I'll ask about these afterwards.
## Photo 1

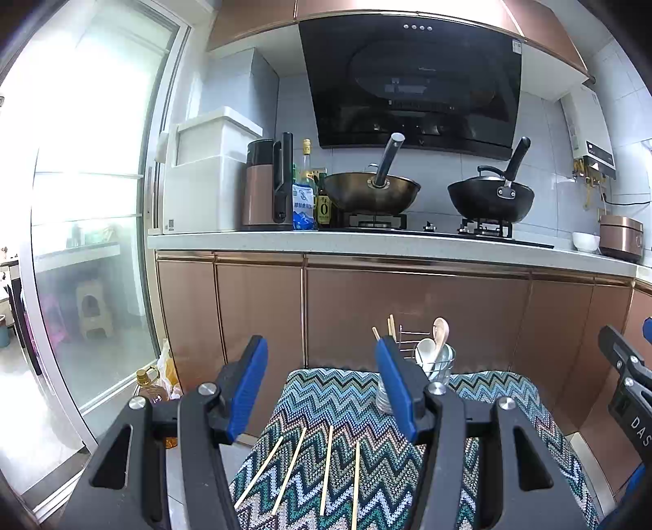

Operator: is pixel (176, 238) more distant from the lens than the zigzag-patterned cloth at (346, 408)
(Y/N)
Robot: Y
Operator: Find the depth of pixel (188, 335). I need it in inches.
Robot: 28.3 in
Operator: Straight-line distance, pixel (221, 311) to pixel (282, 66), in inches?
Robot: 45.8 in
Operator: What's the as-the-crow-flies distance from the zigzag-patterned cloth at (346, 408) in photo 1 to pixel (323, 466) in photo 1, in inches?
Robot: 6.2 in
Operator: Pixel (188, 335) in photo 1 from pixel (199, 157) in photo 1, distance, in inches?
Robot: 22.0 in
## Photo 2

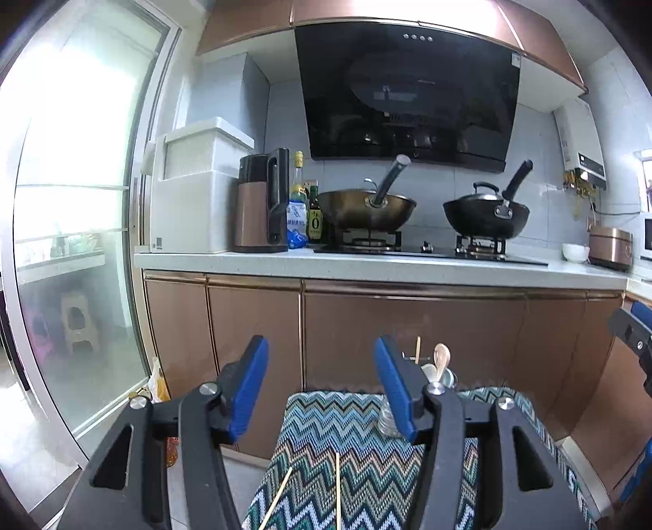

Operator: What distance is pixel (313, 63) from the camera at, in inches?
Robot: 26.3 in
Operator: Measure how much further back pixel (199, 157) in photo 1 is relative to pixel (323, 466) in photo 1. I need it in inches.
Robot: 11.7 in
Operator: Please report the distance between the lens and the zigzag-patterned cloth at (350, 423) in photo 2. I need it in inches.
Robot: 18.4 in
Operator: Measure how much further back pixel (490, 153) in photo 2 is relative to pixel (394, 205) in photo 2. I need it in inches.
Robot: 6.0 in
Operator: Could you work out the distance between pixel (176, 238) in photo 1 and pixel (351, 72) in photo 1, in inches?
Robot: 31.8 in
